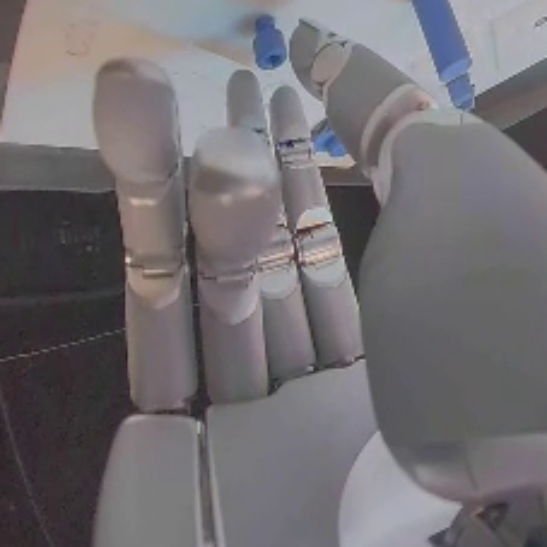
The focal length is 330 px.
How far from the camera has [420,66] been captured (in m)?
0.205

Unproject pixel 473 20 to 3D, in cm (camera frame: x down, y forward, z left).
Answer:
(-13.3, 15.8, -12.9)

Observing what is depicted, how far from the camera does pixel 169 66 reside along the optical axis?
0.155 meters

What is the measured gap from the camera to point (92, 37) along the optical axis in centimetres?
12.1

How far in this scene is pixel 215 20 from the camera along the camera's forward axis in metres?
0.132

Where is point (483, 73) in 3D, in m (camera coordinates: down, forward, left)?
(-0.151, 0.240, -0.198)

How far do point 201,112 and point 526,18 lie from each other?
245 millimetres

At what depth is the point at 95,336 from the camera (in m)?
0.689

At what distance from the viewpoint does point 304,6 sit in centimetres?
13.4

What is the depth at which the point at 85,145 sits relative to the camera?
0.198m

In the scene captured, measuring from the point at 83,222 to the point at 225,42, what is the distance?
691 millimetres

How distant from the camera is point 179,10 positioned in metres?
0.122

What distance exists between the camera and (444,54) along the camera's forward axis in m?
0.108

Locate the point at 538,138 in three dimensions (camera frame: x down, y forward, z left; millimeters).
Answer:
(-223, 535, -591)

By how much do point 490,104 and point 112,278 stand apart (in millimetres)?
796
